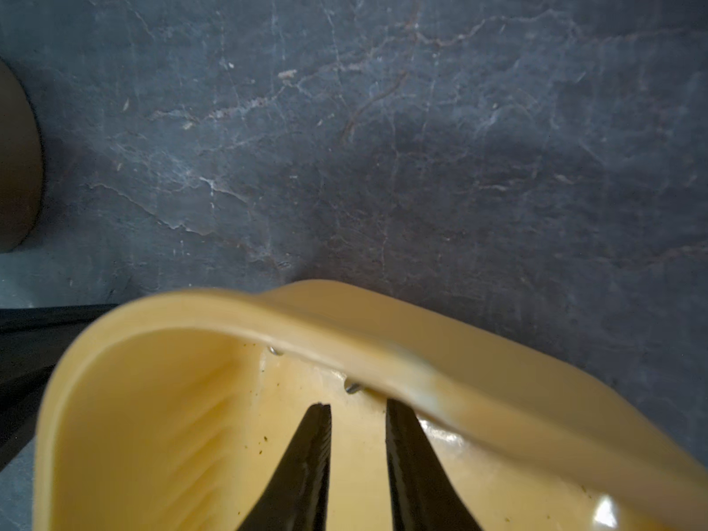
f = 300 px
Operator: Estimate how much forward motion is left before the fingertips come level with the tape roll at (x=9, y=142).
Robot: 8.5 centimeters.
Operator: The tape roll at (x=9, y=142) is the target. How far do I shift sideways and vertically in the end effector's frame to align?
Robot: Left by 16.8 centimeters, up by 7.0 centimeters.
